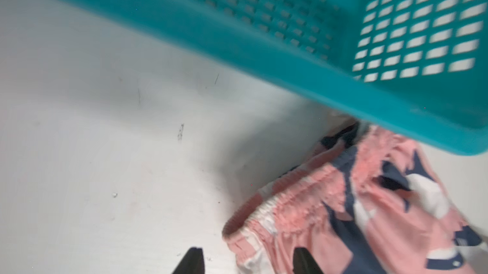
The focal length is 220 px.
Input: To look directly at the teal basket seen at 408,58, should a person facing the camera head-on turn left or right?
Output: Left
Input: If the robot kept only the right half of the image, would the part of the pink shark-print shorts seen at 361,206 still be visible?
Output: Yes
